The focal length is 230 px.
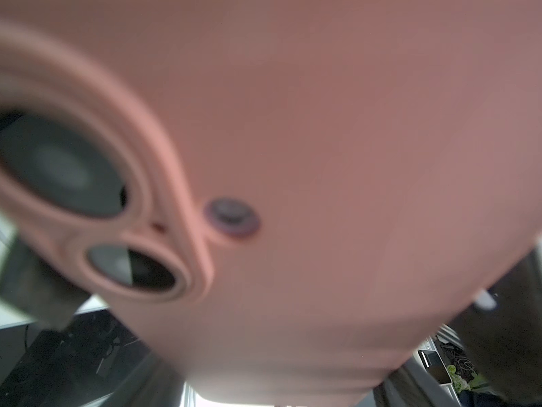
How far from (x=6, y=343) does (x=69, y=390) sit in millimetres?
60

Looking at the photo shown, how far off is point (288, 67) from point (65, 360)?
28.7 cm

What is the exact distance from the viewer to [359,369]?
0.062 meters

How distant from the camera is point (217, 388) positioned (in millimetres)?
71

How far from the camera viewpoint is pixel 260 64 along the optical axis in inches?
1.24

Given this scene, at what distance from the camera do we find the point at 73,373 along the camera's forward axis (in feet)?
0.656

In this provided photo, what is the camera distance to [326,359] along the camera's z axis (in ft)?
0.198

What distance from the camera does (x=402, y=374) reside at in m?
0.061

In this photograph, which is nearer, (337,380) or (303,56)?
(303,56)

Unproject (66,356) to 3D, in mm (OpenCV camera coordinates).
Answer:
(-178, 125, 203)

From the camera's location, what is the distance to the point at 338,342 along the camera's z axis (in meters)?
0.056

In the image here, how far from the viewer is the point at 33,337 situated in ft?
0.651

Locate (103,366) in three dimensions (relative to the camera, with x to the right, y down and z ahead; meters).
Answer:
(-0.153, 0.139, 0.212)

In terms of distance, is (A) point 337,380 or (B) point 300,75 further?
(A) point 337,380

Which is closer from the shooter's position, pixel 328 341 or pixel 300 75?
pixel 300 75

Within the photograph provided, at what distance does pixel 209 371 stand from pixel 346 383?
1.58 inches

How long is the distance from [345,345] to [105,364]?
0.255 metres

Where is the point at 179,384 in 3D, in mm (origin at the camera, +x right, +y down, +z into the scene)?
(-25, 46, 63)

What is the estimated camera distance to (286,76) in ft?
0.105

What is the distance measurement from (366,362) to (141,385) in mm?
58

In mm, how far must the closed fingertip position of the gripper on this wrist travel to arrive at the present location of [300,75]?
92

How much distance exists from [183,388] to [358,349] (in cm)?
4.9

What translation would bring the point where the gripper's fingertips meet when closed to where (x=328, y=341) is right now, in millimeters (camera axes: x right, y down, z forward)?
(12, -18, -39)
